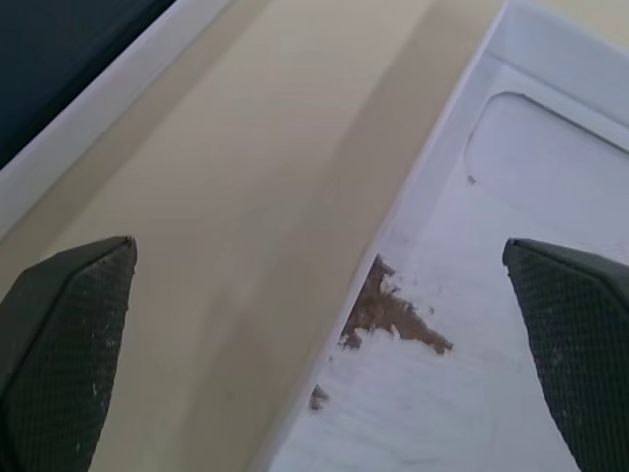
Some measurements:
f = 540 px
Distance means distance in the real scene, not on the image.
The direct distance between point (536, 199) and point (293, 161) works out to 87 millimeters.
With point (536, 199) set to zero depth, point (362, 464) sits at -49 millimeters.
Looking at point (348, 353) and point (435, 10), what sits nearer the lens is point (348, 353).
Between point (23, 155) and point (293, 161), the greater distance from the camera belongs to point (293, 161).
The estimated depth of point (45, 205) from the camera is 151 millimeters.
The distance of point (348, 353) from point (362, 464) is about 29 millimeters.
